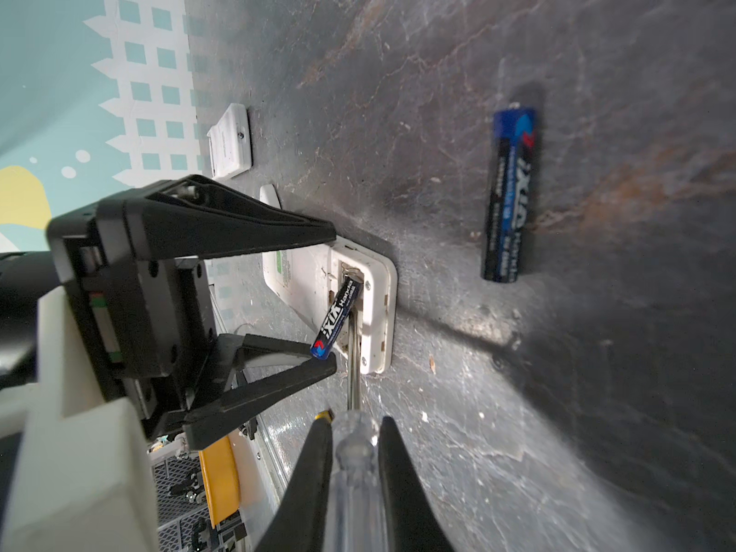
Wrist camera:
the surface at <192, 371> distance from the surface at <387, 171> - 14 centimeters
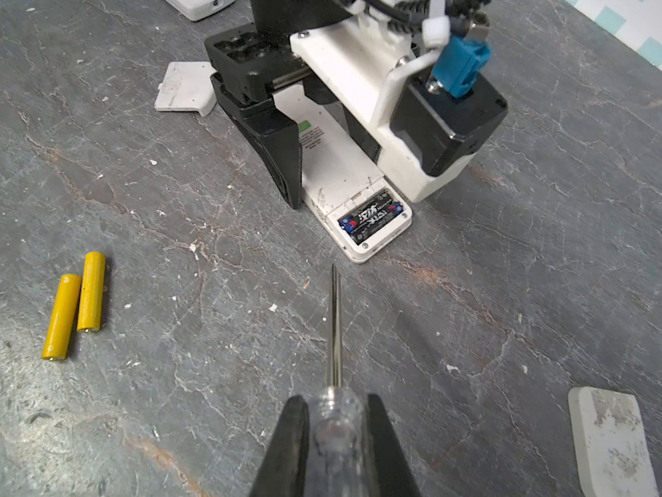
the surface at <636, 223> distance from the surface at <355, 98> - 27 centimeters
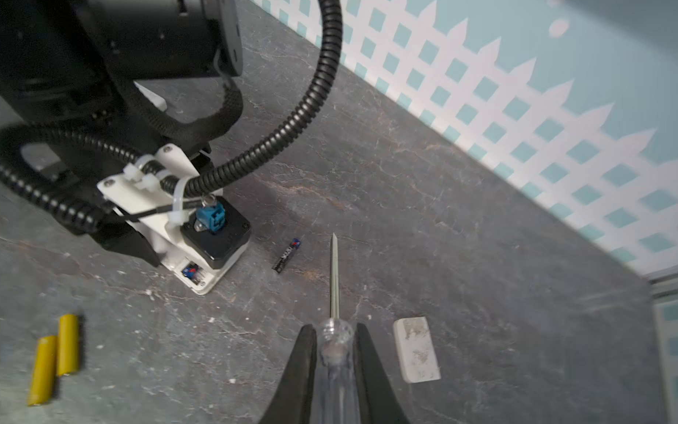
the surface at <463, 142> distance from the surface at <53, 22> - 56 centimeters
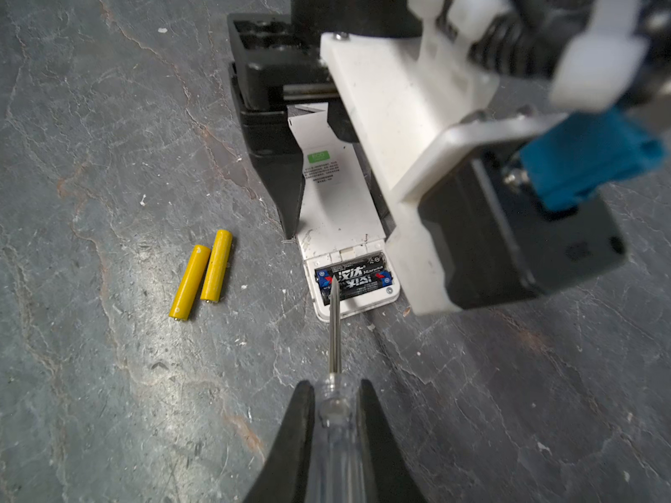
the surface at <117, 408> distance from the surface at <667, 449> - 31 centimeters
